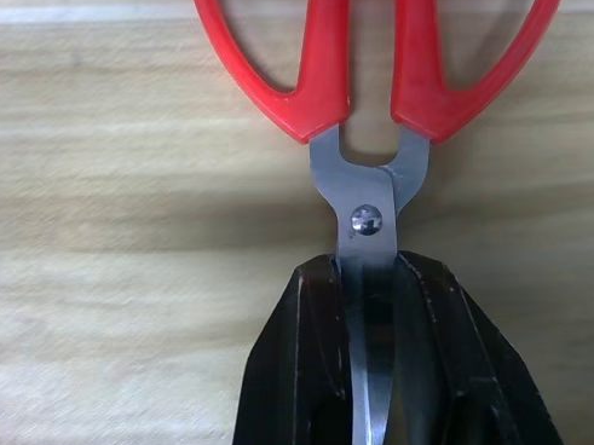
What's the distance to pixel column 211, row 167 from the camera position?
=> 11.4 centimetres
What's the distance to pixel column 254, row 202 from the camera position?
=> 11.2 centimetres
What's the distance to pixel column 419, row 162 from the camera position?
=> 10.0 centimetres
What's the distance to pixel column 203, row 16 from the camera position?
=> 11.3 centimetres
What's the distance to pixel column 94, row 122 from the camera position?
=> 11.7 centimetres
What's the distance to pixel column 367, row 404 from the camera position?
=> 9.5 centimetres
